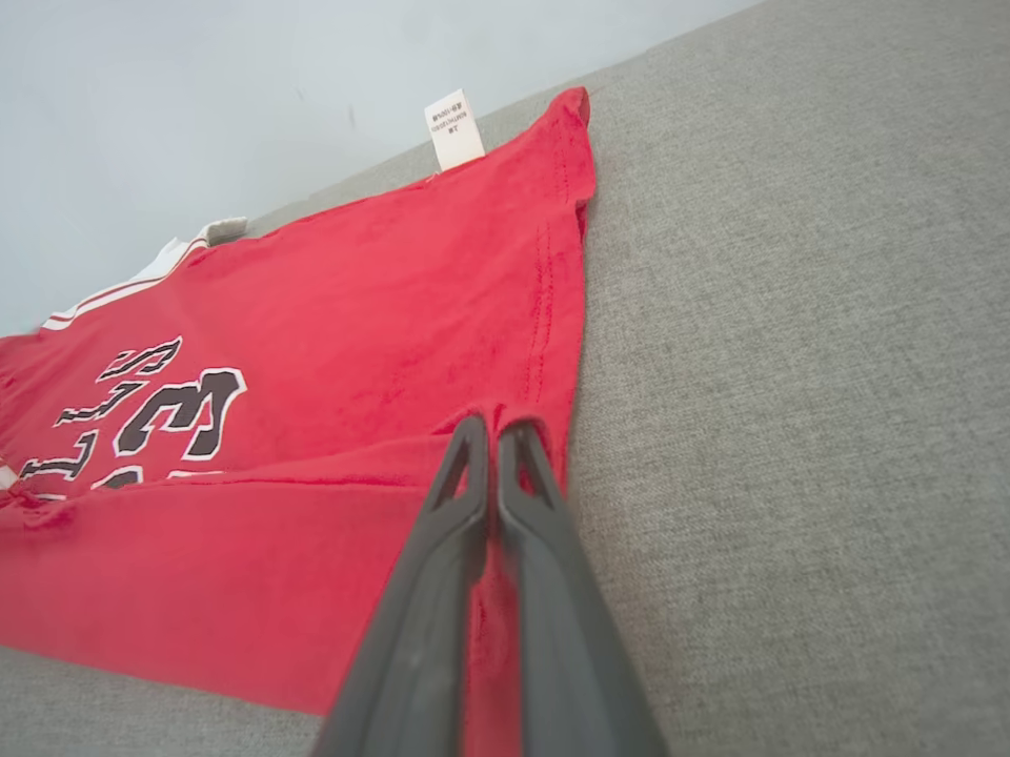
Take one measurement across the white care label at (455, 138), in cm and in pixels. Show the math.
Real size ~ 3.1 cm
Edge pixels: (442, 99), (463, 161)
Size in the image = sqrt((463 - 442)**2 + (161 - 99)**2) = 65 px
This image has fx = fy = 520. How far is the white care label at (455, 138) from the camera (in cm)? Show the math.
Distance from the camera = focal length * real size / size in the image = 520 * 3.1 / 65 = 24.8 cm
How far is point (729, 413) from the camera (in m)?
0.14
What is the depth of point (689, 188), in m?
0.20
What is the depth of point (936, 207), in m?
0.16
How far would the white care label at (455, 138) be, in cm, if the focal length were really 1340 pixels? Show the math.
Distance from the camera = focal length * real size / size in the image = 1340 * 3.1 / 65 = 63.9 cm
